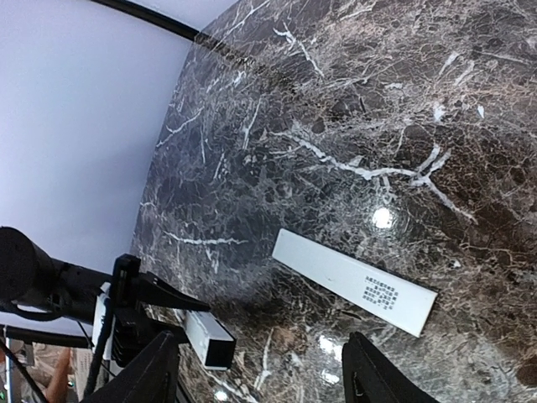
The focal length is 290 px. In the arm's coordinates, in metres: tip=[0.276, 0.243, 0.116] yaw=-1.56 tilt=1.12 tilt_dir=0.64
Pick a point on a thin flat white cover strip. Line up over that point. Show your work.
Thin flat white cover strip: pixel (352, 281)
Where the gripper would land: (392, 323)
Offset right in the picture ≈ -0.029 m
Offset up in the picture ≈ 0.030 m
Picture right, in the arm's axes = (cos(yaw), sin(yaw)) = (cos(-1.56), sin(-1.56)) = (0.011, -1.000)
Picture up, in the arm's axes = (-sin(yaw), cos(yaw)) = (1.000, 0.011)
Move = offset right × picture right + offset up × picture up = -0.029 × (0.011, -1.000) + 0.030 × (1.000, 0.011) = (0.030, 0.029) m
New position = tip + move = (0.276, 0.243) + (0.030, 0.029) = (0.306, 0.272) m
Length of the move = √(0.030² + 0.029²) = 0.042 m
Lined up to begin with (within 0.02 m)? 0.042 ≥ 0.02, so no
